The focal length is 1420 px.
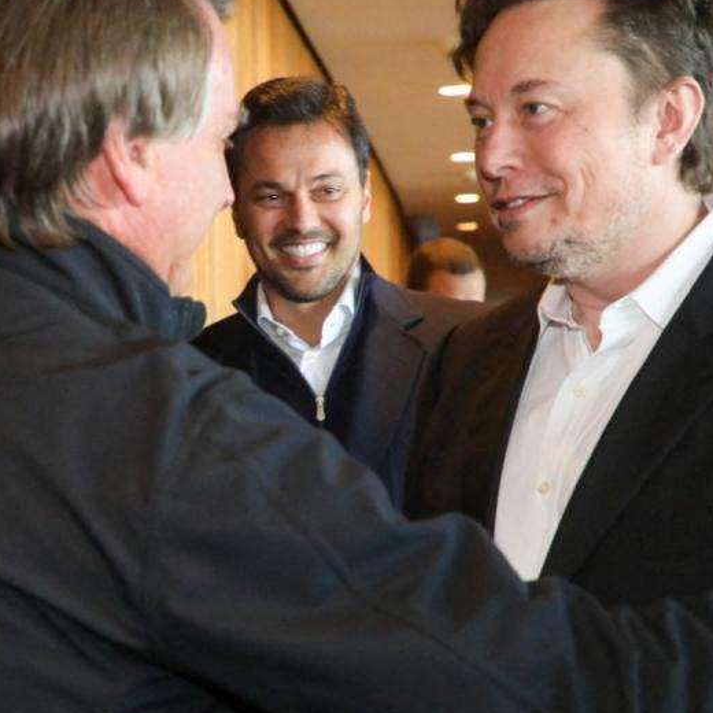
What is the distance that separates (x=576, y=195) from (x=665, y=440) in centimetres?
46

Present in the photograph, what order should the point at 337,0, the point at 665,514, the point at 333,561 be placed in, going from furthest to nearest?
the point at 337,0 > the point at 665,514 > the point at 333,561

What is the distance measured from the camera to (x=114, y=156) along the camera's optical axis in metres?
1.36

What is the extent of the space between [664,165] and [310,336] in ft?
4.33

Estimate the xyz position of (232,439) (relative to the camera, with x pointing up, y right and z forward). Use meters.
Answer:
(-0.07, -0.10, 1.20)

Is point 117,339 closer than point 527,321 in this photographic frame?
Yes

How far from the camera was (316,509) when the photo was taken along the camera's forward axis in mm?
1185

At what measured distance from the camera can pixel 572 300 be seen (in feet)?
6.58

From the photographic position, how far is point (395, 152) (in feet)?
33.1

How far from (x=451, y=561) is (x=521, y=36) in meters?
1.05

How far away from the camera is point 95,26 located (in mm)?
1330

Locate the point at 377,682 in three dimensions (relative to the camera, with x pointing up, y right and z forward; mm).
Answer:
(-270, 18, 1185)

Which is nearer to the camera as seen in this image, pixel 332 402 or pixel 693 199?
pixel 693 199

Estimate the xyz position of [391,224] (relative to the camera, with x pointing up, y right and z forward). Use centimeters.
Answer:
(105, 28, 1132)

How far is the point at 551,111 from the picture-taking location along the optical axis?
1.99m

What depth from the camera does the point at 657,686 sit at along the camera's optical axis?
121 cm

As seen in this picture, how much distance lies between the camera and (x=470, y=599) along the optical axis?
1.21 metres

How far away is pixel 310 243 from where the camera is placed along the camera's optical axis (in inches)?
126

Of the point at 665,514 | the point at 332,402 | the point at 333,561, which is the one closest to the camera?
the point at 333,561

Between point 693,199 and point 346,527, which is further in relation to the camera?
point 693,199

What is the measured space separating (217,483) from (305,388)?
1.83 metres

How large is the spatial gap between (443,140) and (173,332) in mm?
8502

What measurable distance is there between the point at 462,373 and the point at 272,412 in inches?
33.0
